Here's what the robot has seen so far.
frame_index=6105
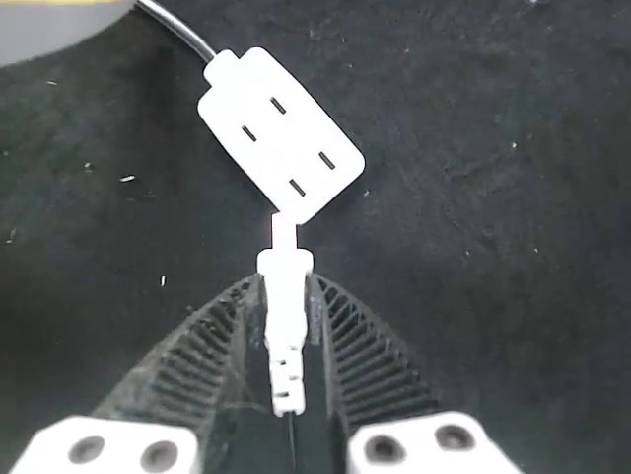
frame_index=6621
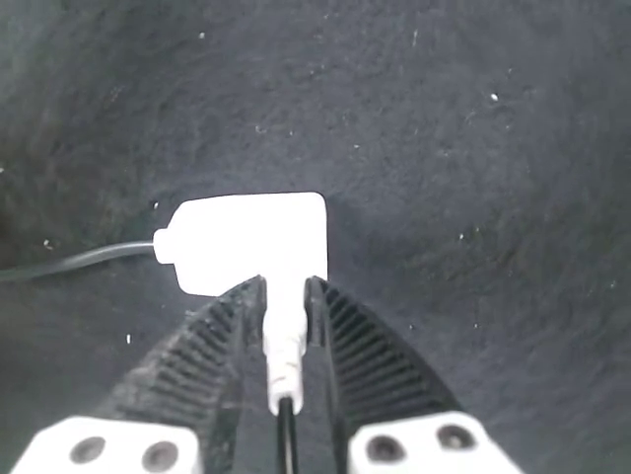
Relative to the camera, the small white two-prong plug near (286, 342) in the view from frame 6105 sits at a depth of 124 mm.
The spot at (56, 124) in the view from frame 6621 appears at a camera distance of 127 mm.
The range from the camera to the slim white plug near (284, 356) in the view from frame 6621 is 114 mm.
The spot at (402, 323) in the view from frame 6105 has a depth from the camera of 165 mm.
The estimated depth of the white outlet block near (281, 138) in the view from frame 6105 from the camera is 131 mm.
